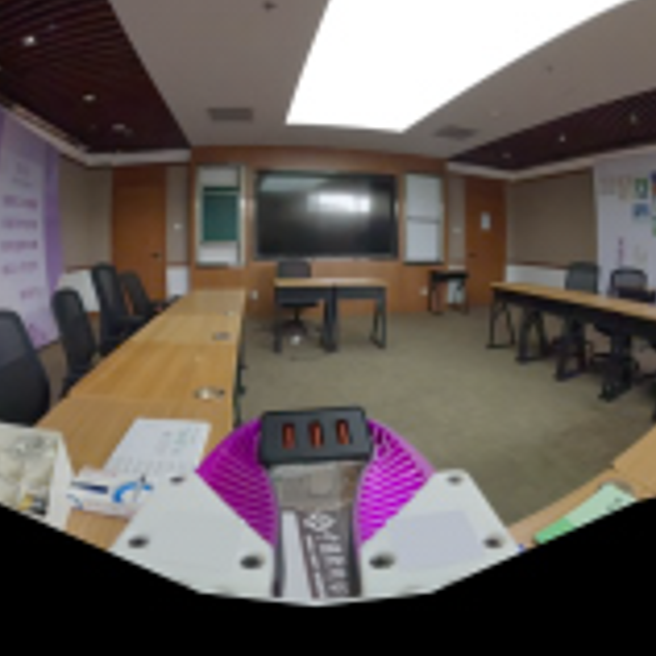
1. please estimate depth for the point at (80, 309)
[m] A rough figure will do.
1.67
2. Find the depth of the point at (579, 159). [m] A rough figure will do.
4.23
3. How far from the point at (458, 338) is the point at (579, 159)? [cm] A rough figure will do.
356
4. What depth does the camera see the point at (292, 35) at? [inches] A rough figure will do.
74
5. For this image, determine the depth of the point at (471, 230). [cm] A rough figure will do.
612
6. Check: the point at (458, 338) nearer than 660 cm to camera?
Yes.
